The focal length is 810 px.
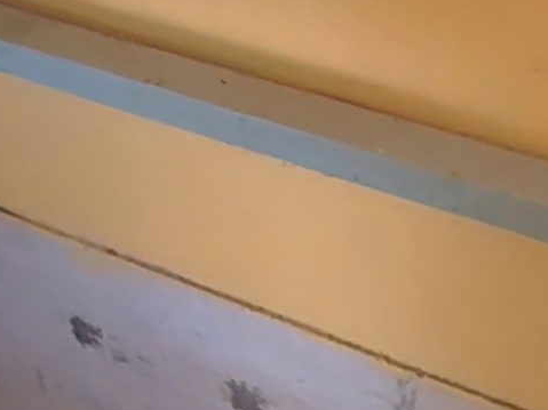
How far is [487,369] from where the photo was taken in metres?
0.841

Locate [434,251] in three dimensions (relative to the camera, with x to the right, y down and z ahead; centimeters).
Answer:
(15.9, 4.6, 77.8)

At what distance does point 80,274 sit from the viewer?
3.513ft

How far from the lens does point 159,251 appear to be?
0.953 m

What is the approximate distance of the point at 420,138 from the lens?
0.630 meters

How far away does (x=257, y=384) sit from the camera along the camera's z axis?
3.428 ft

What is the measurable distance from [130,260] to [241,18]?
15.24 inches

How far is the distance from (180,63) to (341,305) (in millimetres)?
322

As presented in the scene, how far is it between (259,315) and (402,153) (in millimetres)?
373

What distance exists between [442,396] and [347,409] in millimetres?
140

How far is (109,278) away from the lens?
1.043 m

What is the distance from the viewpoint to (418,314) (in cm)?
84.1

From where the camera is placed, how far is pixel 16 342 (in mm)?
1289

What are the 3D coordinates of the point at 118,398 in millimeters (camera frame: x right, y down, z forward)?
(-226, 289, 1255)

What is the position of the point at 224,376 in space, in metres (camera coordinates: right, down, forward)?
(-0.059, 0.221, 1.063)

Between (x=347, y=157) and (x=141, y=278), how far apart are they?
1.439 ft

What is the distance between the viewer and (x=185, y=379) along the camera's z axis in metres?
1.118
